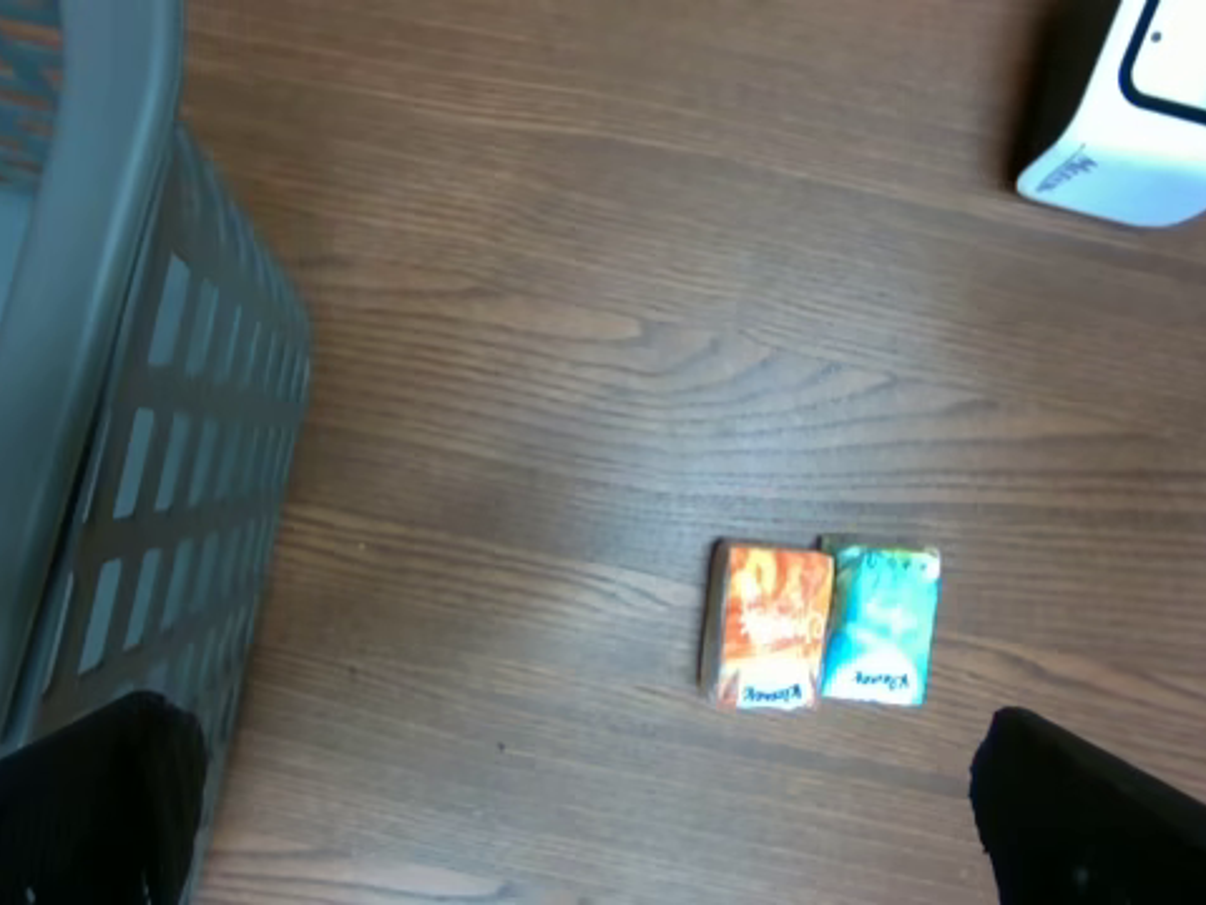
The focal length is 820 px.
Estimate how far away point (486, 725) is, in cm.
40.1
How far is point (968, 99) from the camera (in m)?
0.417
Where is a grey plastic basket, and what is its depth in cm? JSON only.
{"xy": [41, 323], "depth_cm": 11.5}
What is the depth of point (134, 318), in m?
0.168
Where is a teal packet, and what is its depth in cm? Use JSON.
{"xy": [885, 599], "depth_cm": 37.6}
